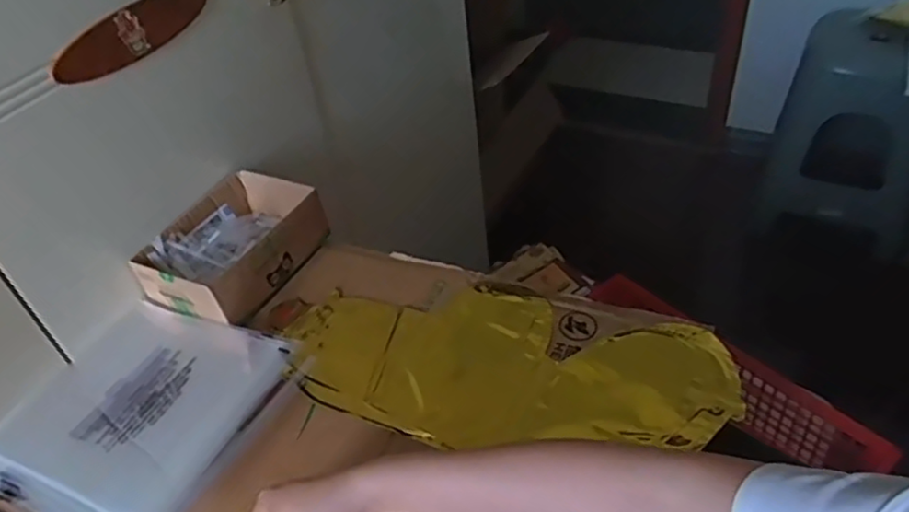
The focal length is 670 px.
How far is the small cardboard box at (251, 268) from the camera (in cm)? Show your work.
Endpoints: (168, 308), (310, 186)
True span ≈ 21.5 cm
Span in the image = sqrt((310 - 168)^2 + (308 - 186)^2) = 187 px
Distance = focal length * true span / span in the image = 670 * 21.5 / 187 = 77.0 cm
